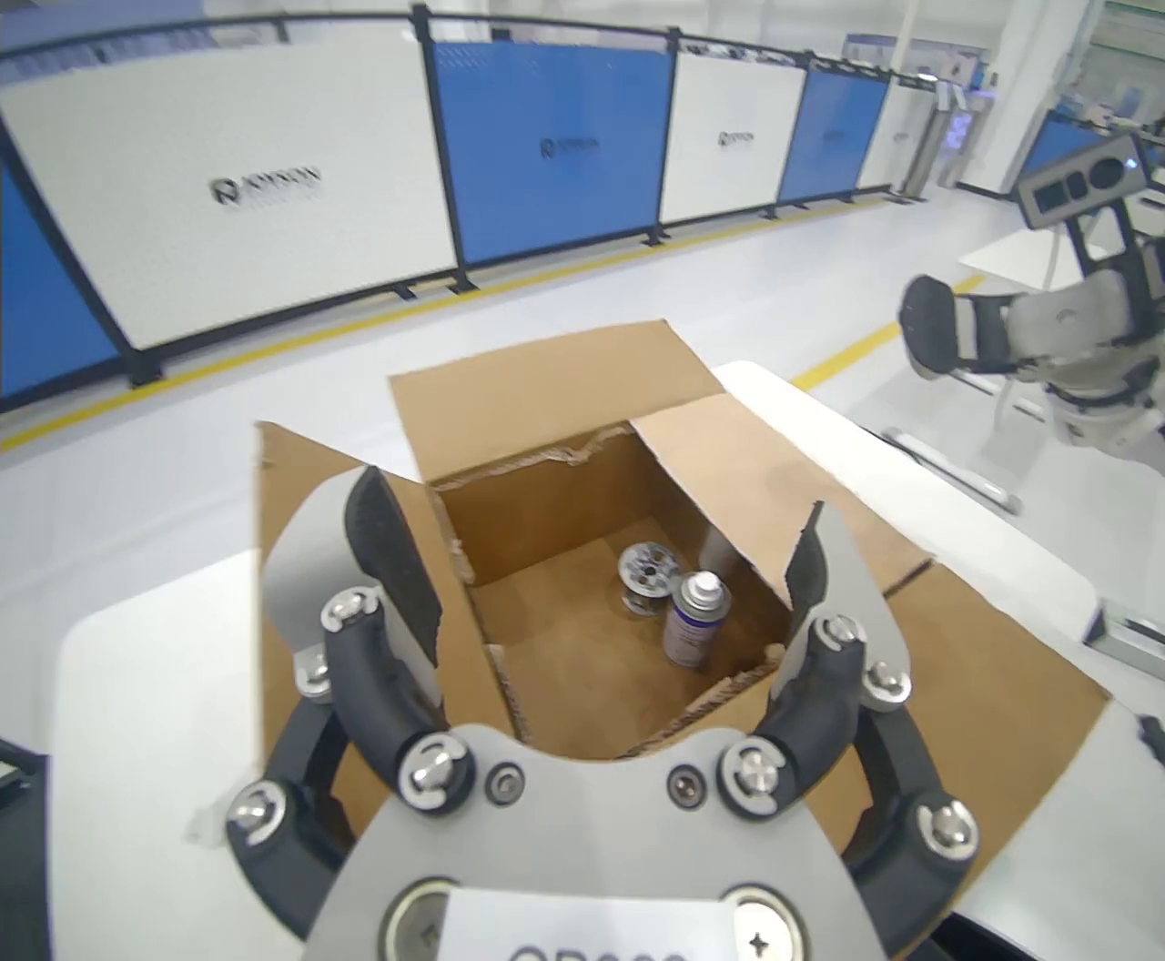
need width of the small spray can
4.3 cm
What's the distance between the round silvery spool at (646, 574) and the small spray can at (694, 619)?
7.9 cm
At what distance from the camera does the small spray can appear?
33.1 cm
